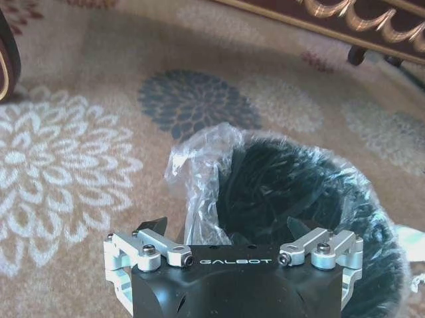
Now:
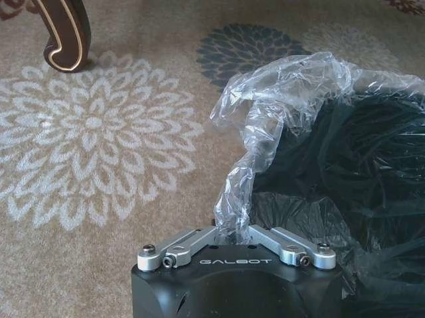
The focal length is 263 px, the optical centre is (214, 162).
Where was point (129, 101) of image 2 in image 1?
[61, 136]
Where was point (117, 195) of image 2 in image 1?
[36, 237]
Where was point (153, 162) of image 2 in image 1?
[84, 200]
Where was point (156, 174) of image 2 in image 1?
[87, 212]
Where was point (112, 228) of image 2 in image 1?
[25, 277]
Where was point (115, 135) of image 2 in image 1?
[41, 171]
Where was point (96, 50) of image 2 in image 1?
[27, 83]
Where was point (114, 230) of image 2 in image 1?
[28, 280]
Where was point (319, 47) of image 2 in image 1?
[253, 93]
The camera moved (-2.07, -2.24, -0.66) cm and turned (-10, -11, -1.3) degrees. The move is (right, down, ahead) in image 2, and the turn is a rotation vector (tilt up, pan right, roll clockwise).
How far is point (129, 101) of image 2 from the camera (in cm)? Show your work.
In image 1: (61, 136)
Lens distortion: small
Corrected for the turn = (61, 136) rotated by (10, 11, 1.3) degrees = (120, 90)
Disparity in y = 90 − 101 = -11 px
Pixels from centre = 90 − 162 = -72 px
Depth = (focal length × move down − pixels from centre × move ahead) ÷ disparity = (263 × (-2.24) − (-72) × (-0.66)) ÷ (-11) = (-589.12 − 47.52) ÷ (-11) = -636.64 ÷ (-11) = 57.9 cm
